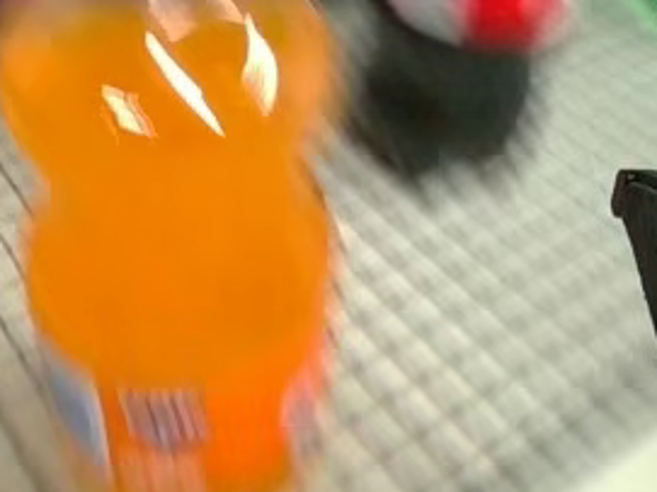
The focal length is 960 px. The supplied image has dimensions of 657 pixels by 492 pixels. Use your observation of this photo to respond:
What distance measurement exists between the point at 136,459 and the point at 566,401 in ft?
0.419

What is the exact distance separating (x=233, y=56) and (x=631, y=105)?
0.270 metres

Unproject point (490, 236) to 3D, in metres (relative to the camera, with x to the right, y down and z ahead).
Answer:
(0.050, -0.004, 0.315)

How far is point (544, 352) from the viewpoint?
0.284 metres

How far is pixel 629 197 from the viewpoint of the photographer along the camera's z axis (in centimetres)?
10.6

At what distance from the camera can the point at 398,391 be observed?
266mm

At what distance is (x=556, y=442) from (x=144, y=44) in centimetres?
17.0

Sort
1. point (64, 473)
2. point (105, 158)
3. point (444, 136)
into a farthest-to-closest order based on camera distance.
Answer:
1. point (444, 136)
2. point (64, 473)
3. point (105, 158)

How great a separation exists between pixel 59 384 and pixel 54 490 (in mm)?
52

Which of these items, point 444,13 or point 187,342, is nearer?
point 187,342

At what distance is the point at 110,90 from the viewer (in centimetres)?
13.9

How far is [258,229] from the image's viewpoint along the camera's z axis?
164 millimetres

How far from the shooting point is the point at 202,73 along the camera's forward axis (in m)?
0.140

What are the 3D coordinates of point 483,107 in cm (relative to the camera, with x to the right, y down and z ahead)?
(4.7, -4.3, 30.1)

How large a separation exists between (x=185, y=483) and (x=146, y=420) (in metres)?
0.024

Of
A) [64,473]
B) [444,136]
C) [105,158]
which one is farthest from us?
[444,136]

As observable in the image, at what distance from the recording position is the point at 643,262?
10.3 cm

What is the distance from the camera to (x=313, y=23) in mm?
155

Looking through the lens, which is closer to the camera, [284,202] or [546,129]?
[284,202]

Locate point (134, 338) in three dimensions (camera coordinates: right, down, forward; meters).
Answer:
(-0.034, 0.016, 0.170)

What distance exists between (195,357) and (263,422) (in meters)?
0.027

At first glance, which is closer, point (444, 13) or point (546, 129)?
point (444, 13)

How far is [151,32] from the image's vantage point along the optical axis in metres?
0.137
